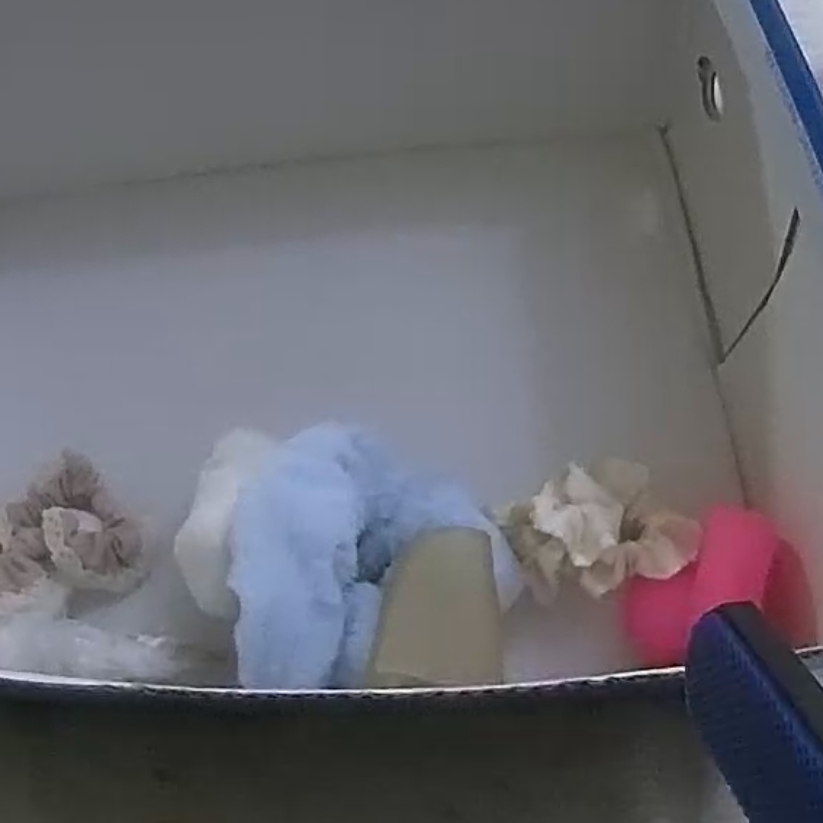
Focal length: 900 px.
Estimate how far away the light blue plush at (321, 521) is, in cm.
25.0
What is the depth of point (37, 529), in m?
0.28
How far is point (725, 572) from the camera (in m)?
0.22
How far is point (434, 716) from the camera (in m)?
0.25
